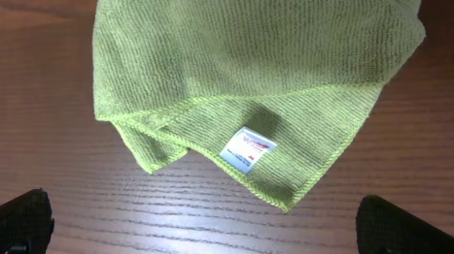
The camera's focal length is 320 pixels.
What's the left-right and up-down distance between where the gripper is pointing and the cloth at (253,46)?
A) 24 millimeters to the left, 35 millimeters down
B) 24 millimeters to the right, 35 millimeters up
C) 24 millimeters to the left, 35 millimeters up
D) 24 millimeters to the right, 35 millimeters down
B
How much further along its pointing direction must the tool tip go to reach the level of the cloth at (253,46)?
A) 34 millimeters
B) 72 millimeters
B
